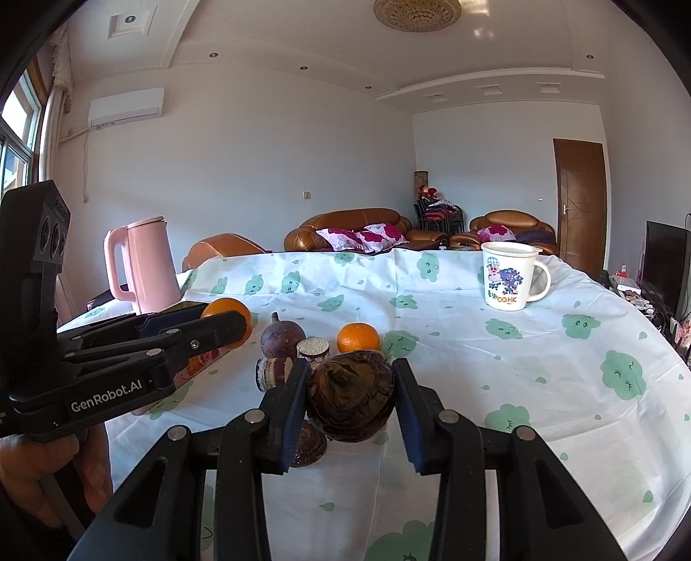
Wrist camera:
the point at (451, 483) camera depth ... 47 mm
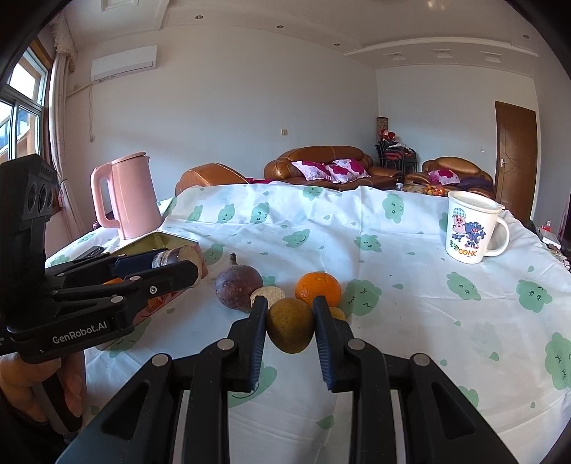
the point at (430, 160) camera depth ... 3325 mm
